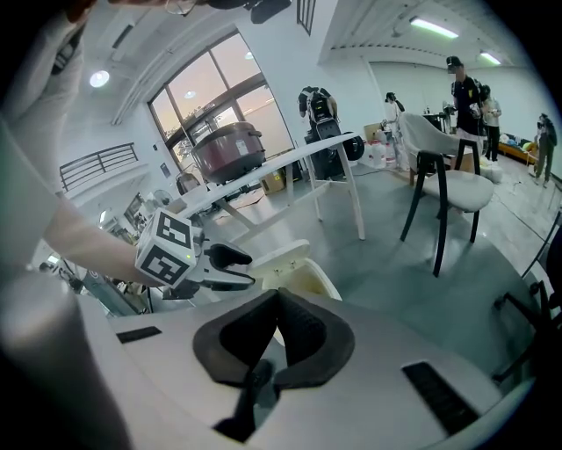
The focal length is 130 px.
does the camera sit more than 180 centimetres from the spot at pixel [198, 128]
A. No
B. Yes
B
